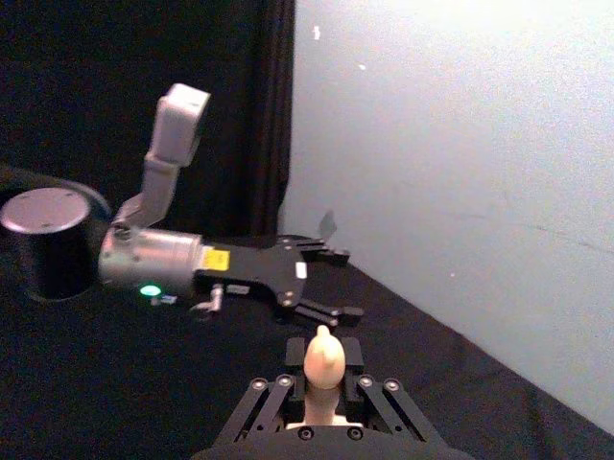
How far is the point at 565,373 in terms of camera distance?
0.420m

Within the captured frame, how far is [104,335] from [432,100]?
544 mm

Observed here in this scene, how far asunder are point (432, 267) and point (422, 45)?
0.338m

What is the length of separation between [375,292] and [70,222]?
47.2cm

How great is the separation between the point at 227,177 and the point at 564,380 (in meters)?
0.790

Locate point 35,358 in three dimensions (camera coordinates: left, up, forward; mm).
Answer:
(278, -133, 385)

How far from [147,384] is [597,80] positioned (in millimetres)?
545

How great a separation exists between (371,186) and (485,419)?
0.420 meters

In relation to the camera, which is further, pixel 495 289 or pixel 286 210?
pixel 286 210

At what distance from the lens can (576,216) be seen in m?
0.402

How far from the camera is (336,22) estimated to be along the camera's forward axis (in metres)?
0.752

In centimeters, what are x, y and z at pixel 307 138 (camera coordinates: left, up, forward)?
(-0.5, 21.3, 87.7)

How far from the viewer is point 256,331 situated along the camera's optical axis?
1.604ft

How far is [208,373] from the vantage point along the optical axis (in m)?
0.400

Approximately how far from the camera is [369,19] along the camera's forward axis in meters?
0.666

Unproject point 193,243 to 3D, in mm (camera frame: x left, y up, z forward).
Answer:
(97, -12, 326)

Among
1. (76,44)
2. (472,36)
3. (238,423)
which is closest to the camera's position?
(238,423)

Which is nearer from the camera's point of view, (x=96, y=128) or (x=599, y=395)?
(x=599, y=395)

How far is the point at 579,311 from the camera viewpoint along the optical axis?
0.404 metres

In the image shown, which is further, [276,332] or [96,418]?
[276,332]

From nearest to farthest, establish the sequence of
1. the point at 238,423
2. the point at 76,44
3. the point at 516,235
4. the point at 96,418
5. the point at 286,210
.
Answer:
the point at 238,423, the point at 96,418, the point at 516,235, the point at 76,44, the point at 286,210

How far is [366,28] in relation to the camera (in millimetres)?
678

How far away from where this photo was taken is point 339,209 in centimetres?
78.6
